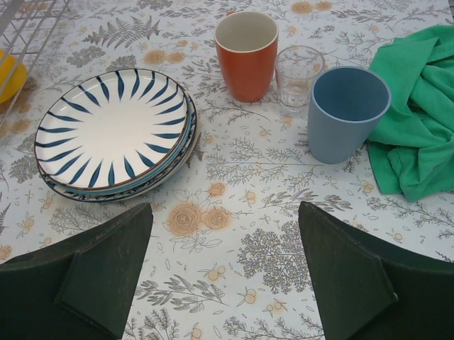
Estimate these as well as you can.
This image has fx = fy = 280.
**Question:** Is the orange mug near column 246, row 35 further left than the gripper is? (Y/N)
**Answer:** N.

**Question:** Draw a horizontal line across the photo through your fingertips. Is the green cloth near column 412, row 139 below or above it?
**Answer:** Above.

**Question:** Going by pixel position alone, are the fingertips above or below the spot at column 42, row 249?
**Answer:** Above.

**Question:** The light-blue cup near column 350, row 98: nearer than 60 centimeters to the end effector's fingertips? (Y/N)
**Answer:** Y.

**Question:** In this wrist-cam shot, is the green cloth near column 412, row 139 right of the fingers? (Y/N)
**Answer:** Y.

